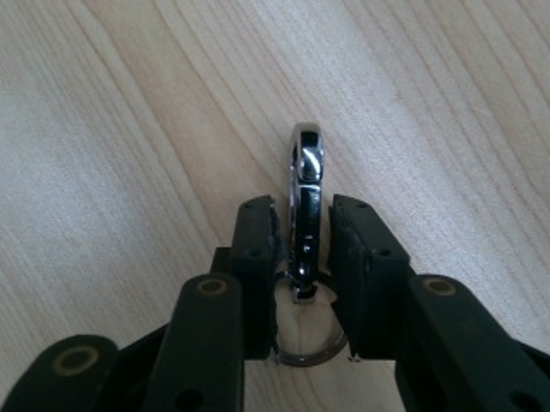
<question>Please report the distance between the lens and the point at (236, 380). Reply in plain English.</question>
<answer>Measured from the camera, the point at (236, 380) is 50 millimetres away.</answer>
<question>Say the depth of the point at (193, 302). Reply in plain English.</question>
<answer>The distance between the lens and the point at (193, 302) is 65 millimetres.</answer>
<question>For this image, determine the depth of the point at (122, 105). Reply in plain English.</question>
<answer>The camera depth at the point at (122, 105) is 113 millimetres.</answer>
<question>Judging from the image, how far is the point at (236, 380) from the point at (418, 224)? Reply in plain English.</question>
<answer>The actual distance between the point at (236, 380) and the point at (418, 224) is close to 80 millimetres.</answer>
